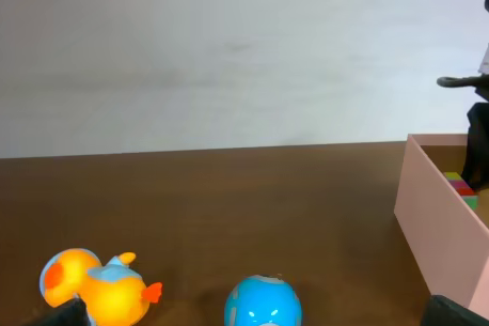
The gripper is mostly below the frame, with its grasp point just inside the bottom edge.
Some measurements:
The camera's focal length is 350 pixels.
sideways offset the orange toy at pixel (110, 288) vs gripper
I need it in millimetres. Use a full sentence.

Lining my fingers up with the orange toy at pixel (110, 288) takes a sideways move of 117 millimetres to the left.

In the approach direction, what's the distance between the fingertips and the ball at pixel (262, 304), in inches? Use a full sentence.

The approach-axis offset between the TCP and the ball at pixel (262, 304) is 4.5 inches.

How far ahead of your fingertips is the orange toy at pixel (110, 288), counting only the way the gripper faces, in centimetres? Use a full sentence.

For the fingertips to be even with the orange toy at pixel (110, 288), the arm must advance 14.1 centimetres.

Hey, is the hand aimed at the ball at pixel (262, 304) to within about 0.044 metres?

No.

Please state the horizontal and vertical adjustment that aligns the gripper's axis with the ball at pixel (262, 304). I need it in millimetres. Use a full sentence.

Aligning the claw with the ball at pixel (262, 304) in gripper coordinates takes 2 millimetres to the right and 105 millimetres down.

